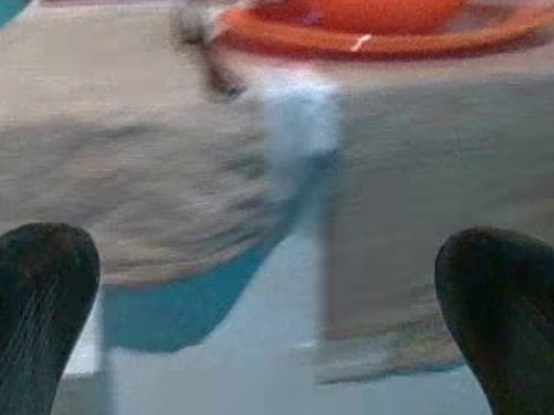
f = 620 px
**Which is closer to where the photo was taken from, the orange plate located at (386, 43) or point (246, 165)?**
point (246, 165)

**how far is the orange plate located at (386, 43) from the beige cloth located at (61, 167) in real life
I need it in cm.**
18.9 cm

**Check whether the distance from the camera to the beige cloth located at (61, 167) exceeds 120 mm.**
yes

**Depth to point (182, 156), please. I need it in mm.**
288 mm

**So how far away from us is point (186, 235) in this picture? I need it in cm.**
30.4 cm

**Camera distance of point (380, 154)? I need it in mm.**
326 mm

